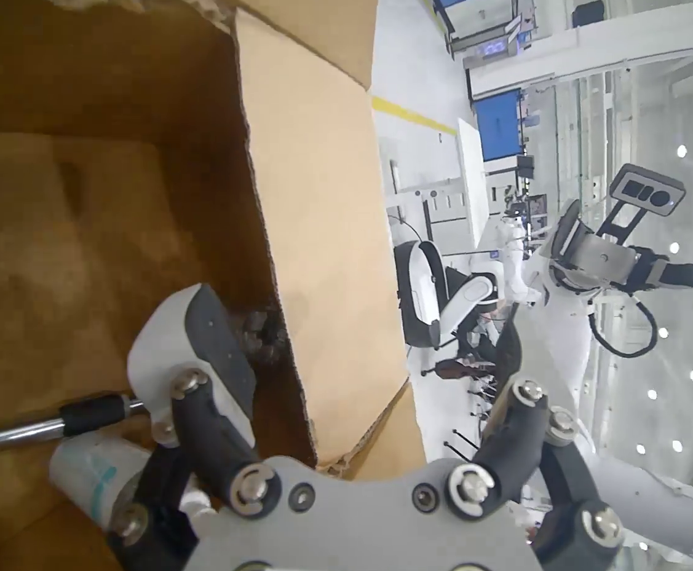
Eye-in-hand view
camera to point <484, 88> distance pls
5.91 m
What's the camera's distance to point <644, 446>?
5.01 m
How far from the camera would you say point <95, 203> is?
0.20 m
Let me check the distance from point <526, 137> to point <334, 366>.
8.18 m
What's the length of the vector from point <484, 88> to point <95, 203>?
7.67 m
